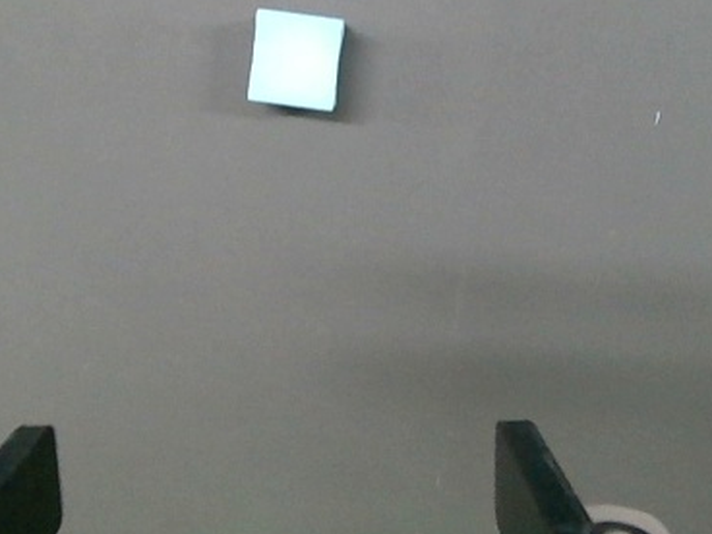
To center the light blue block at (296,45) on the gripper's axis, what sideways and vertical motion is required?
11 mm left, 128 mm up

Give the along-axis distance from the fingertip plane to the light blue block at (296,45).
351 mm

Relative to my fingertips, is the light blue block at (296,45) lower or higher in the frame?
higher

